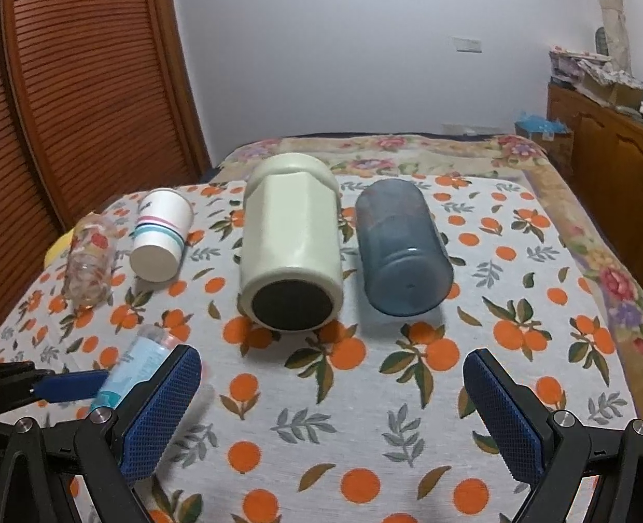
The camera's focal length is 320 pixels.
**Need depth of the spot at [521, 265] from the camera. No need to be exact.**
Approximately 25 centimetres

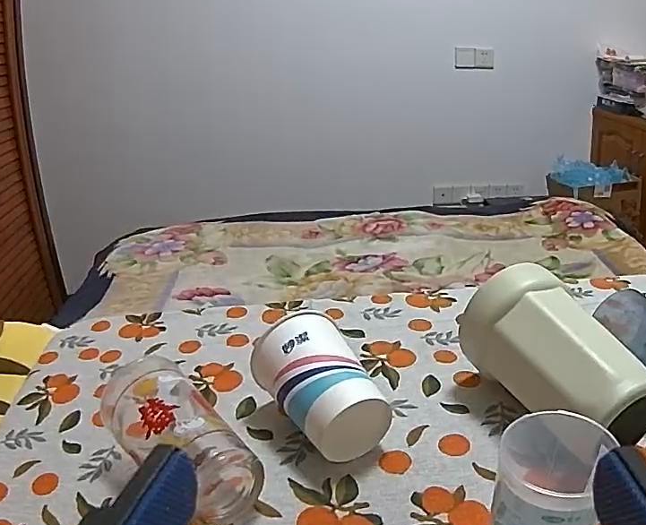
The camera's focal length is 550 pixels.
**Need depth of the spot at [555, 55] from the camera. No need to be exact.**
Approximately 218 centimetres

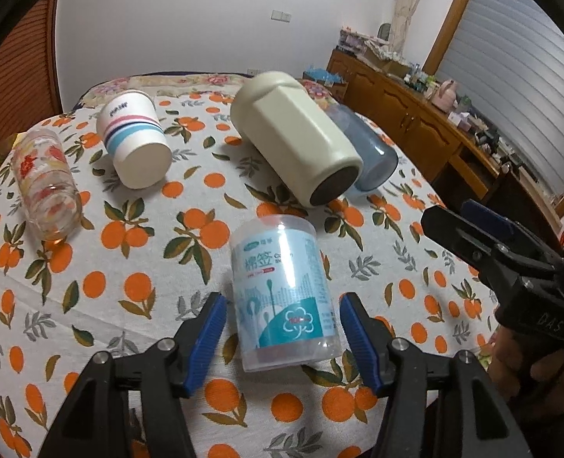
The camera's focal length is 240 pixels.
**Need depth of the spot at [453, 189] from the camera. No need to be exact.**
Approximately 125 centimetres

